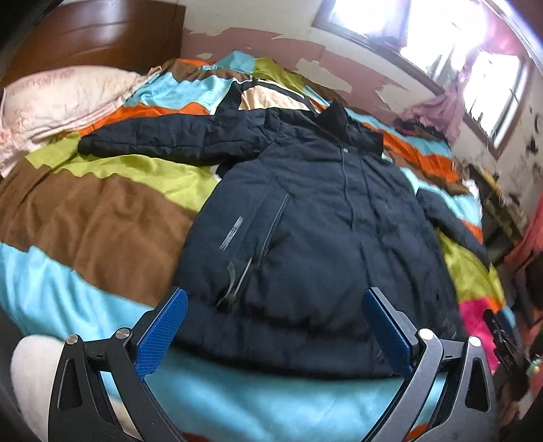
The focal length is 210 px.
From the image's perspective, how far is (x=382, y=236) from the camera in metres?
0.325

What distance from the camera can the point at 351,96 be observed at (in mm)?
1083

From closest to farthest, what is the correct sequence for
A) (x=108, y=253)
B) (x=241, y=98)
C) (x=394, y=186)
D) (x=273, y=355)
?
(x=273, y=355) → (x=108, y=253) → (x=394, y=186) → (x=241, y=98)

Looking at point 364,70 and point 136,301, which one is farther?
point 364,70

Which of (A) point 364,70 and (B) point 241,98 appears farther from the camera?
(A) point 364,70

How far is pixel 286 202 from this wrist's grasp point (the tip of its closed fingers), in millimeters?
193

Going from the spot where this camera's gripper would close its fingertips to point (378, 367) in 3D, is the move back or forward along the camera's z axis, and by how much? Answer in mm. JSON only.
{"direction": "forward", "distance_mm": 32}

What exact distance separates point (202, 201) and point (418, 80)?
60.15 inches

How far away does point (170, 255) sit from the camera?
215mm

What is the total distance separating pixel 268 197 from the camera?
0.304m

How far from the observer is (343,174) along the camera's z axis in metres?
0.430

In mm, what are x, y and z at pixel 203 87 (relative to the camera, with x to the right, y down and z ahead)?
(-231, -467, 550)

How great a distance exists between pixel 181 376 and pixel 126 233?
16.9 cm

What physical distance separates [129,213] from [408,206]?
0.580 m

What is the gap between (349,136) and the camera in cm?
56.2

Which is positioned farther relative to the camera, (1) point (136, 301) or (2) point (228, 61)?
(2) point (228, 61)

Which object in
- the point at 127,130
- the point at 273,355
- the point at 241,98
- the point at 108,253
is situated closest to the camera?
the point at 273,355

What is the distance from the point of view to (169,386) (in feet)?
0.385

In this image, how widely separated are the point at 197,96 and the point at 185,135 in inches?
9.99

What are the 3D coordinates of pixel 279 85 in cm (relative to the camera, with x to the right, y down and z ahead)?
(2.6, -53.1, 64.4)

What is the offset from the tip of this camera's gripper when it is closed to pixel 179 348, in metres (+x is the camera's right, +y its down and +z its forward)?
(-0.079, 0.067, 0.011)

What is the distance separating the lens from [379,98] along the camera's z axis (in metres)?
1.035

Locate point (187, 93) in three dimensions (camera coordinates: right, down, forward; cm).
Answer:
(-26.9, -42.7, 52.0)

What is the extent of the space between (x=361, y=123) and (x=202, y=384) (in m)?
0.760

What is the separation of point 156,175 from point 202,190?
89 millimetres

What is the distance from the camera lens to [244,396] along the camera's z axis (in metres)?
0.128

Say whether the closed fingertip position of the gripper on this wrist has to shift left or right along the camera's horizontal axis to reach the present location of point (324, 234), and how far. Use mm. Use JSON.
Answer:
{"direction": "right", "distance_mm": 69}
